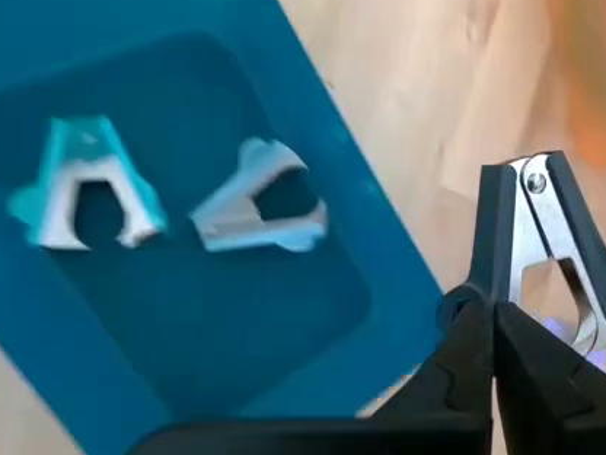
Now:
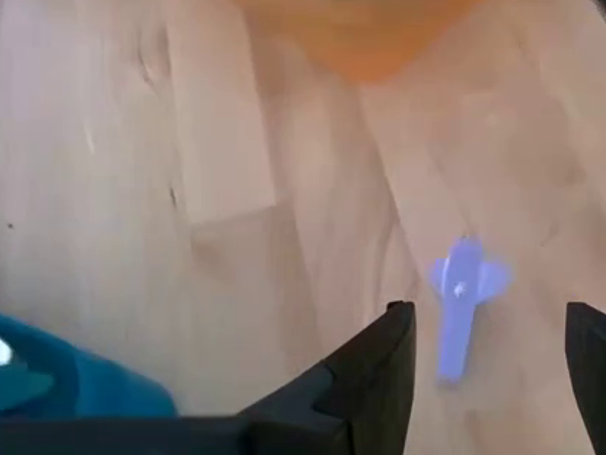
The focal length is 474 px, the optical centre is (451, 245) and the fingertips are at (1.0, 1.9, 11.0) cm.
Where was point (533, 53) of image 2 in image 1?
out of view
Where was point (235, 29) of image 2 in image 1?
[539, 46]
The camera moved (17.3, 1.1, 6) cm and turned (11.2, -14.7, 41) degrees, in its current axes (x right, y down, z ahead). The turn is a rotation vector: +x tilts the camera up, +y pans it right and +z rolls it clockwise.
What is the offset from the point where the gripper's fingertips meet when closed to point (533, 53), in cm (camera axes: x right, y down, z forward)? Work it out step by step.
In image 1: out of view, so can't triangulate
Depth by eye ≈ 26.0 cm
Right of the camera = (x - centre x) * depth / focal length = (533 - 451) * 26.0 / 474 = 4.5 cm
Down from the camera = (y - centre y) * depth / focal length = (53 - 245) * 26.0 / 474 = -10.5 cm
From the fingertips = (right, down, depth) - fingertips = (4.5, -10.5, 26.0) - (1.0, 1.9, 11.0) = (3.5, -12.4, 15.0) cm
Between the fingers? no
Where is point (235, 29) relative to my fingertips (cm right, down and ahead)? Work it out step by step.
In image 1: (539, 46)
Lens distortion: small
With the camera's turn undone = (539, 46) rotated by (-11.2, 14.7, -41) degrees = (530, 86)
Shift in x = 530 - 235 = 295 px
Pixels from centre = 530 - 451 = 79 px
Depth = (focal length * move right - pixels from centre * move ahead) / shift = (474 * 17.3 - 79 * 6) / 295 = (8200.2 - 474) / 295 = 7726.2 / 295 = 26.2 cm
Right of the camera ≈ -12.1 cm
Down from the camera ≈ -12.1 cm
From the fingertips = (right, down, depth) - fingertips = (-12.1, -12.1, 26.2) - (1.0, 1.9, 11.0) = (-13.1, -14.0, 15.2) cm
Between the fingers? no
